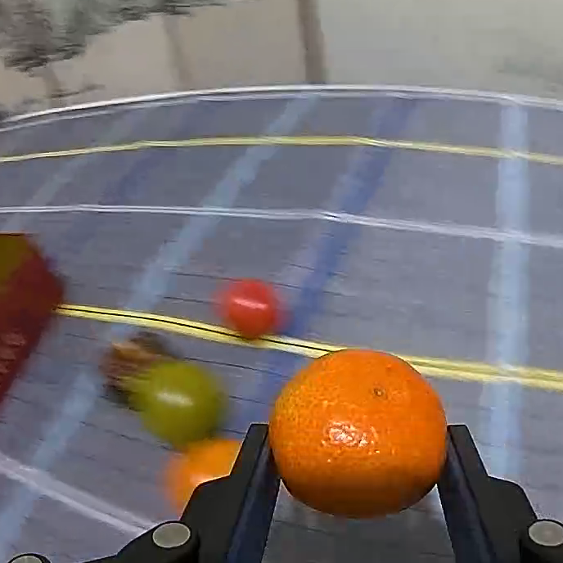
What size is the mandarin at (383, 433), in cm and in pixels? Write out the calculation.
Actual span ≈ 3.8 cm
Edges: (269, 433), (446, 433)
Span in pixels = 446 - 269 = 177 px
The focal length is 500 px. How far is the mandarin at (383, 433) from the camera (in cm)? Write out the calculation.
Depth = focal length * actual span / span in pixels = 500 * 3.8 / 177 = 10.7 cm
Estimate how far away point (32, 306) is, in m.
0.26
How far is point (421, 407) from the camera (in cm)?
10.5
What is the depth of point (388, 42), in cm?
74.8
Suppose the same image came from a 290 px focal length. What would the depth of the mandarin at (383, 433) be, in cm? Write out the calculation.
Depth = focal length * actual span / span in pixels = 290 * 3.8 / 177 = 6.2 cm
